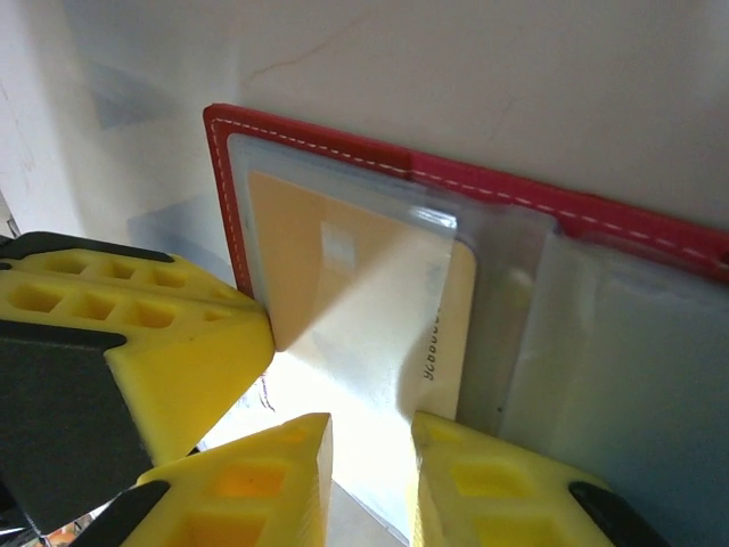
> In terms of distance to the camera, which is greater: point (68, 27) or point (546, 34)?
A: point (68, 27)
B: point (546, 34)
A
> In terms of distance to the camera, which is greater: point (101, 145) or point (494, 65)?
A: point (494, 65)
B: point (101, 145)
B
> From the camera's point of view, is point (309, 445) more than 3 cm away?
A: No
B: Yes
B
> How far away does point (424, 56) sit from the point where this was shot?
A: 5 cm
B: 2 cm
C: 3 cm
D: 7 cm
D
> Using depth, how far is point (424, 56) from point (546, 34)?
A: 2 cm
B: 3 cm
A
